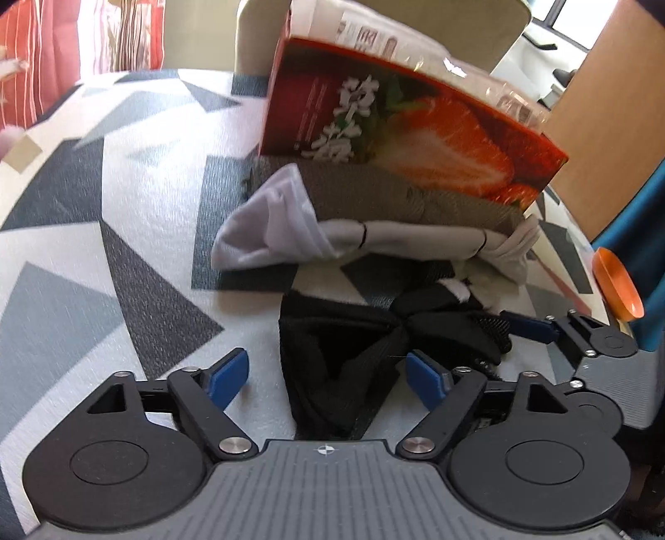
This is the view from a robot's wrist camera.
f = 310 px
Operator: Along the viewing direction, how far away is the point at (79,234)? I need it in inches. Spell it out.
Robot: Seven inches
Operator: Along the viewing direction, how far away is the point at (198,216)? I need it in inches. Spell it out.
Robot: Nine inches
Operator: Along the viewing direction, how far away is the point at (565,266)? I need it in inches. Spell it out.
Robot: Fourteen inches
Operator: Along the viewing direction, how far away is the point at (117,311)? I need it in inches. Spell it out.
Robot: Six inches
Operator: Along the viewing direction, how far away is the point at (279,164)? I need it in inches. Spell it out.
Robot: Nine inches
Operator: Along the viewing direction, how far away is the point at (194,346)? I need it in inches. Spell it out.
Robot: Six inches
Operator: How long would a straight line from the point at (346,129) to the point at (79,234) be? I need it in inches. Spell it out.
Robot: Nine inches
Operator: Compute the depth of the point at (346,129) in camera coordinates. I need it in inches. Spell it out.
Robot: Nine inches
